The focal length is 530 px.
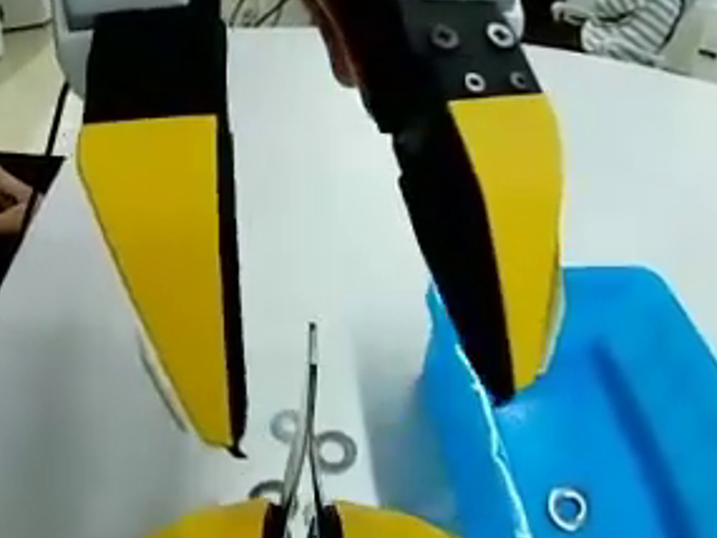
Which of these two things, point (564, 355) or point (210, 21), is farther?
point (564, 355)

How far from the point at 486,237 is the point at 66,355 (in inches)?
8.43

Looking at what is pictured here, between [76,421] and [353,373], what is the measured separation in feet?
0.408

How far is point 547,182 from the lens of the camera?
0.084 meters

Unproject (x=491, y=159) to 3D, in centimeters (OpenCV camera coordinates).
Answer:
(2.1, -1.7, 8.2)

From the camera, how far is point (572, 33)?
1956 millimetres

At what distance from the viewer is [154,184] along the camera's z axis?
0.233 feet

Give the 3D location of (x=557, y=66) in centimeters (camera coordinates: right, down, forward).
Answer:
(27.4, -27.2, 65.0)

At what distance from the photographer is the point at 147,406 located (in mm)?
208

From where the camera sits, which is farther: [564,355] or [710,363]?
[564,355]

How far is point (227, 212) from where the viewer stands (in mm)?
74

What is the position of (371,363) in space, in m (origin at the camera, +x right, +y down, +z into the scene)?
(0.006, 0.043, 0.242)

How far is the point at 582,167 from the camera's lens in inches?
16.67

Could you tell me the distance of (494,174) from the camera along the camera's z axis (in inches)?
3.22

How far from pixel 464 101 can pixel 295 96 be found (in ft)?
1.367

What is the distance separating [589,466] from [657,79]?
2.418 feet

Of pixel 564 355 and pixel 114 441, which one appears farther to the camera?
pixel 564 355

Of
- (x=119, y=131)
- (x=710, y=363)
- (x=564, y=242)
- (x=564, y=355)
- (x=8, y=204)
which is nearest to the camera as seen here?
(x=119, y=131)

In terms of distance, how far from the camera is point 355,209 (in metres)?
0.336

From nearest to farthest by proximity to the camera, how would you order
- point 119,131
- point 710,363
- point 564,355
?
point 119,131 < point 710,363 < point 564,355

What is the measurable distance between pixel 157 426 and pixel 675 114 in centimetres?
69.0

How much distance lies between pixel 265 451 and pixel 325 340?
66mm

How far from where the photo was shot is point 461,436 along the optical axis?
0.602ft
